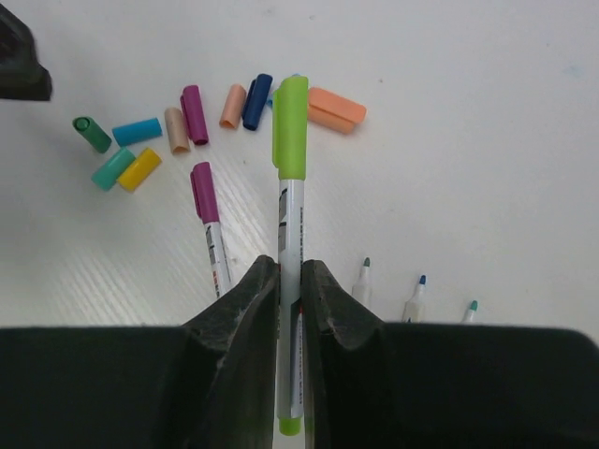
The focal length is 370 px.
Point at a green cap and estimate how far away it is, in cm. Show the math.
Location: (290, 98)
Edge pixels: (288, 178), (291, 76)
Size in pixels = √((291 - 288)² + (178 - 76)²) = 102 px
True size ≈ 4.1 cm
Distance from the camera = focal length × true size / size in pixels = 370 × 4.1 / 102 = 14.9 cm
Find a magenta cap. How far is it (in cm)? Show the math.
Location: (190, 98)
Edge pixels: (188, 86), (199, 144)
Size in pixels = √((199 - 188)² + (144 - 86)²) = 59 px
True size ≈ 4.3 cm
Distance from the camera = focal length × true size / size in pixels = 370 × 4.3 / 59 = 27.0 cm
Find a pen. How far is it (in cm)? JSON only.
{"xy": [202, 186], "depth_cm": 24.2}
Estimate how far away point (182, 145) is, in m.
0.25
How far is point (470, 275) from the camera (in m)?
0.26
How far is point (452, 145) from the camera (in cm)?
28.0
